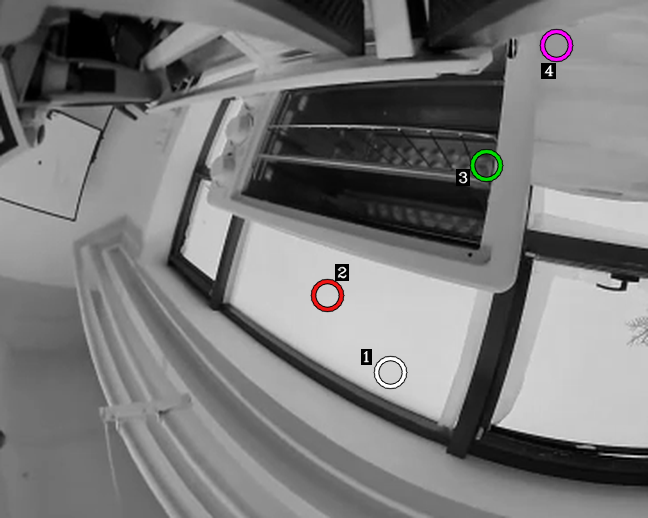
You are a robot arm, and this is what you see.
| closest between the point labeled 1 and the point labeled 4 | the point labeled 4 |
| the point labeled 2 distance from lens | 1451mm |
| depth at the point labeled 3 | 186mm |
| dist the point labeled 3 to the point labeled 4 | 181mm |
